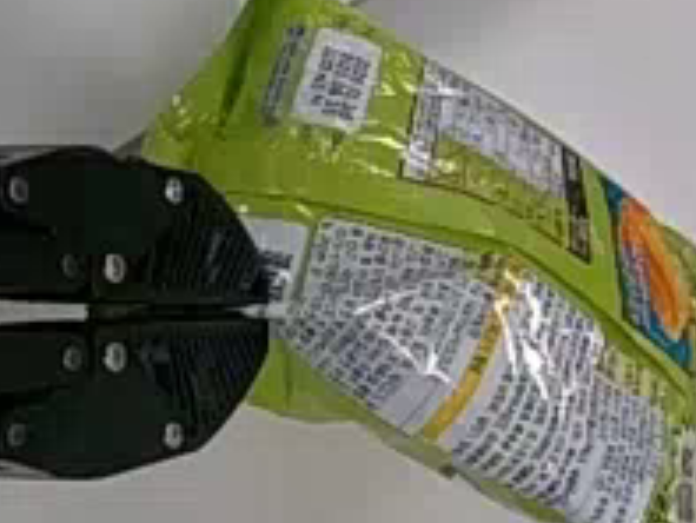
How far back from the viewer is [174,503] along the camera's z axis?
279mm

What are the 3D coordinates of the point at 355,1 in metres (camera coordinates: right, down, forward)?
(0.005, -0.104, 0.319)

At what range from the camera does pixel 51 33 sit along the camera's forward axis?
25.9 centimetres

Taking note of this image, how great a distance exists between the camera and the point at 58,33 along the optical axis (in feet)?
0.854

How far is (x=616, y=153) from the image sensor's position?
400 mm

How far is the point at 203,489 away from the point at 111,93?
137mm

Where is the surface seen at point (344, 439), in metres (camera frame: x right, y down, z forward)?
(-0.001, 0.072, 0.310)

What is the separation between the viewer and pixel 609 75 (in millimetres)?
404

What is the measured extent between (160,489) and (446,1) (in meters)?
0.242

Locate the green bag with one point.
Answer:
(506, 326)

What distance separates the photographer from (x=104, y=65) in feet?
0.870

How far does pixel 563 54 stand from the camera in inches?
15.28

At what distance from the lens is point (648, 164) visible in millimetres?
411
